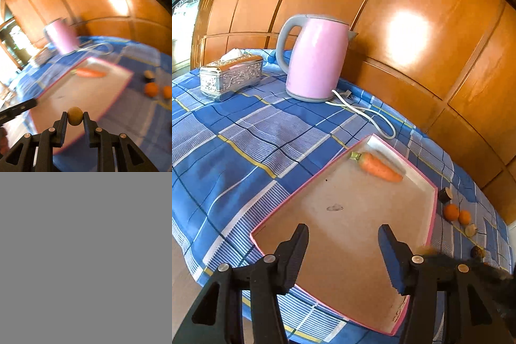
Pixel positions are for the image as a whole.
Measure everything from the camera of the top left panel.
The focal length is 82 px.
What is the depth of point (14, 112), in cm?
10.7
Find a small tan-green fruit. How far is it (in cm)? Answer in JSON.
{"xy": [75, 116], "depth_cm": 10.8}
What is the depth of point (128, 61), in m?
0.25
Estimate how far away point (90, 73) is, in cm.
24.8
